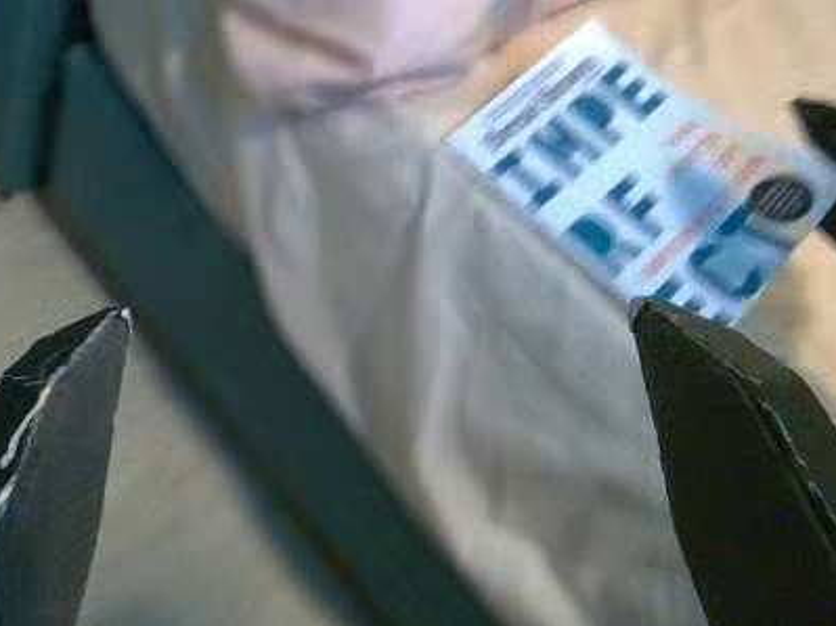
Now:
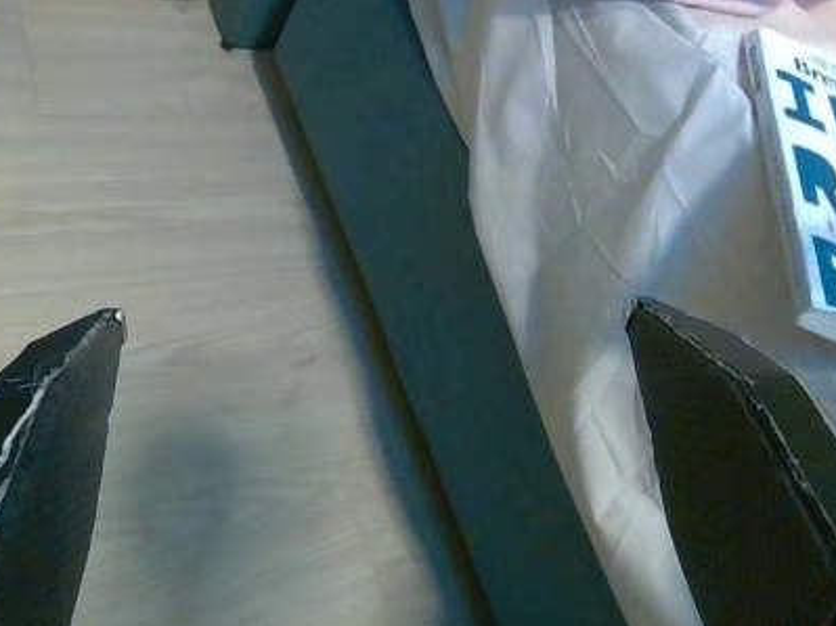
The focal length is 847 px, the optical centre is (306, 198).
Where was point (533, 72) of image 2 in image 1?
[289, 183]
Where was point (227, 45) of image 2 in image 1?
[4, 193]
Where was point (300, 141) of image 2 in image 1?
[103, 268]
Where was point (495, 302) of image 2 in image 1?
[324, 387]
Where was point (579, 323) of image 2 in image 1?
[397, 397]
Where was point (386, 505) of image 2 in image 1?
[292, 588]
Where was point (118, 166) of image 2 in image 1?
out of view
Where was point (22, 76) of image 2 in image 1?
out of view
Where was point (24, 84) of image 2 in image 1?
out of view
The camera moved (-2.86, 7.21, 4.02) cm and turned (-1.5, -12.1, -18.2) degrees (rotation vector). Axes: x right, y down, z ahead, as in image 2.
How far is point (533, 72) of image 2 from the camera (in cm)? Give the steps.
Match in image 1: (289, 183)
Lens distortion: small
With the camera's turn undone = (289, 183) rotated by (1.5, 12.1, 18.2) degrees = (476, 185)
Parallax in y = 185 - 72 = 113 px
Pixels from centre = 185 - 198 = -13 px
Depth = (focal length × move down - pixels from centre × move ahead) / parallax = (847 × 7.21 - (-13) × 4.02) / 113 = (6106.87 - (-52.26)) / 113 = 6159.13 / 113 = 54.5 cm
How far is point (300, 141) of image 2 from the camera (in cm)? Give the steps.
Match in image 1: (103, 268)
Lens distortion: small
With the camera's turn undone = (103, 268) rotated by (1.5, 12.1, 18.2) degrees = (275, 207)
Parallax in y = 207 - 141 = 66 px
Pixels from centre = 207 - 198 = 9 px
Depth = (focal length × move down - pixels from centre × move ahead) / parallax = (847 × 7.21 - 9 × 4.02) / 66 = (6106.87 - 36.18) / 66 = 6070.69 / 66 = 92.0 cm
